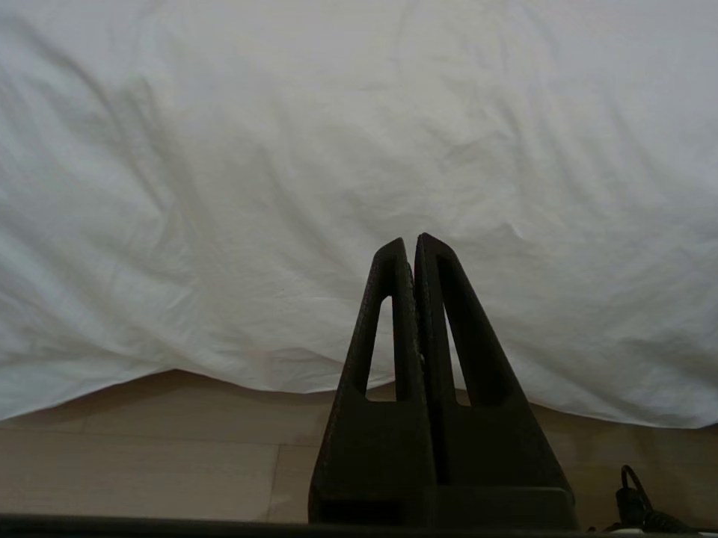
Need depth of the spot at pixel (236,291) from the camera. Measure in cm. 45.9 cm.
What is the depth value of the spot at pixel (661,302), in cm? 41.1 cm.
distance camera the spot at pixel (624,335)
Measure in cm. 43.2 cm.
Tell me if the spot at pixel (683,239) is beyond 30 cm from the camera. Yep.
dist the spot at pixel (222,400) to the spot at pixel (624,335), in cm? 61.4 cm.
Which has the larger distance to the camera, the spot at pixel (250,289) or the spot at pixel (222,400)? The spot at pixel (222,400).
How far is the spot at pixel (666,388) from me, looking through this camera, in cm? 48.3 cm.
